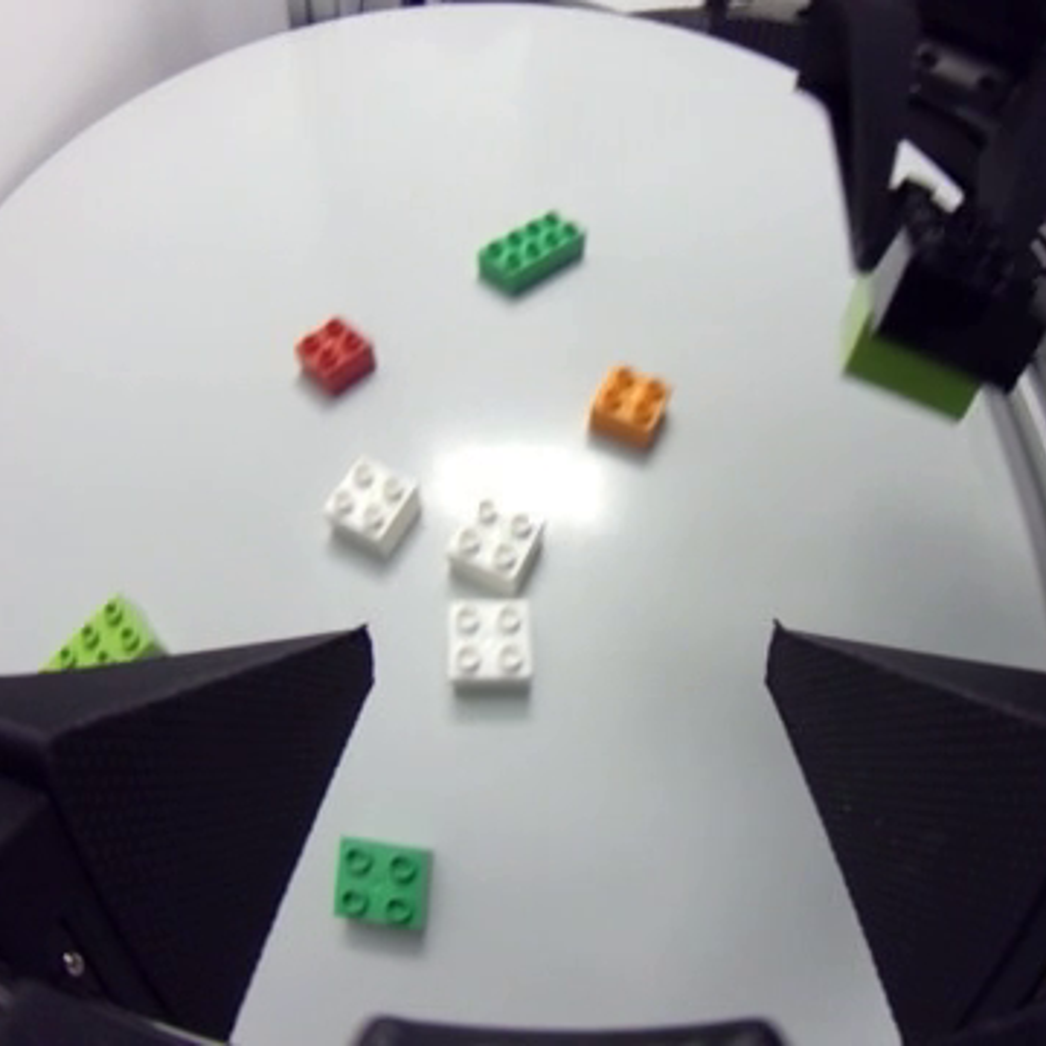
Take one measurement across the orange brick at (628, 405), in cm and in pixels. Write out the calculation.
Actual span ≈ 3.7 cm
Edge pixels: (617, 441), (640, 372)
Apparent span = √((640 - 617)² + (441 - 372)²) = 73 px
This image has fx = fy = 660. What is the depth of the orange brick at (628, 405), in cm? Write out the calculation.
Depth = focal length · actual span / apparent span = 660 · 3.7 / 73 = 33.5 cm
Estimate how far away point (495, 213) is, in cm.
42.7
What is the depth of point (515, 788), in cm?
23.2
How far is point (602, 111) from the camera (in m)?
0.530
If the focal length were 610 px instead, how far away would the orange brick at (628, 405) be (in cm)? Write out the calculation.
Depth = focal length · actual span / apparent span = 610 · 3.7 / 73 = 30.9 cm
